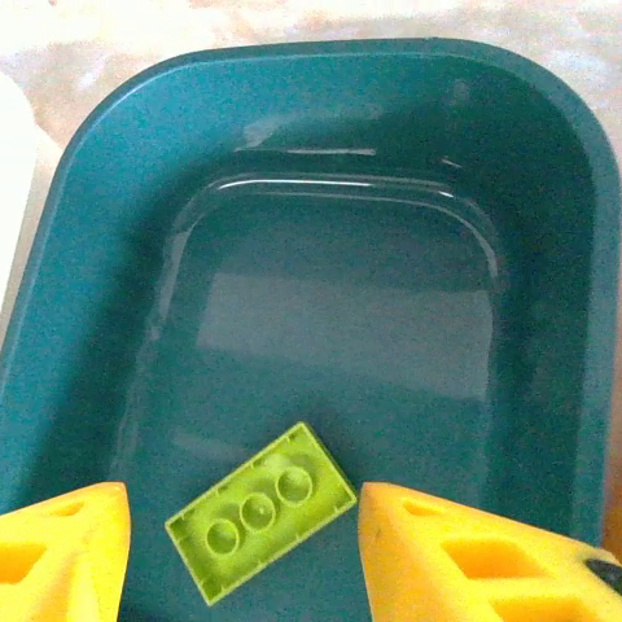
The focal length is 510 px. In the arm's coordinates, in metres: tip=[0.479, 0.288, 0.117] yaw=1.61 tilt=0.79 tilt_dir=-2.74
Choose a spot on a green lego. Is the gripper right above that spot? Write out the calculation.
Green lego: at (261, 529)
Going straight down, the gripper lands at: (329, 487)
Error right in the picture ≈ -0.024 m
Error up in the picture ≈ -0.014 m
Picture right, in the arm's axes = (cos(yaw), sin(yaw)) = (cos(1.61), sin(1.61)) = (-0.039, 0.999)
Picture up, in the arm's axes = (-sin(yaw), cos(yaw)) = (-0.999, -0.039)
Move = error right * picture right + error up * picture up = -0.024 * (-0.039, 0.999) + (-0.014) * (-0.999, -0.039) = (0.015, -0.023) m
New position = tip + move = (0.479, 0.288) + (0.015, -0.023) = (0.494, 0.265) m
Distance to move = sqrt(0.015^2 + (-0.023)^2) = 0.027 m
Lined up (within 0.02 m)? 0.027 >= 0.02, so no
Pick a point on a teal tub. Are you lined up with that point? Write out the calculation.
Teal tub: at (552, 259)
Going straight down, the gripper lands at: (329, 487)
Error right in the picture ≈ 0.071 m
Error up in the picture ≈ 0.062 m
Picture right, in the arm's axes = (cos(yaw), sin(yaw)) = (cos(1.61), sin(1.61)) = (-0.039, 0.999)
Picture up, in the arm's axes = (-sin(yaw), cos(yaw)) = (-0.999, -0.039)
Move = error right * picture right + error up * picture up = 0.071 * (-0.039, 0.999) + 0.062 * (-0.999, -0.039) = (-0.065, 0.069) m
New position = tip + move = (0.479, 0.288) + (-0.065, 0.069) = (0.414, 0.357) m
Distance to move = sqrt((-0.065)^2 + 0.069^2) = 0.095 m
Lined up (within 0.02 m)? 0.095 >= 0.02, so no
